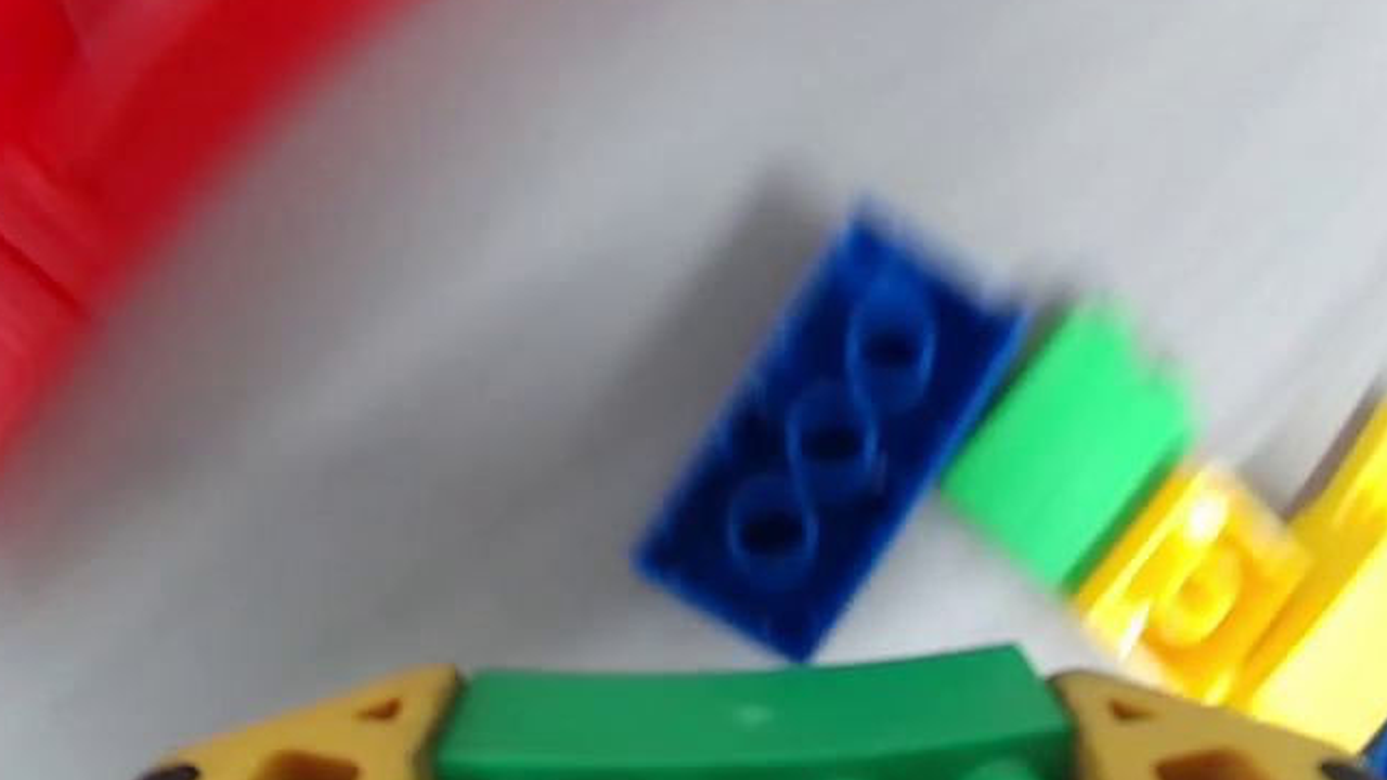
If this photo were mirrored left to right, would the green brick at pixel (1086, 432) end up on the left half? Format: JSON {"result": "yes"}
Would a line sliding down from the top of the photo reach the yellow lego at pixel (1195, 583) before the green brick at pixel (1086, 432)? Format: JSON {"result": "no"}
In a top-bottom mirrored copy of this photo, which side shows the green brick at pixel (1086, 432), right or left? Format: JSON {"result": "right"}
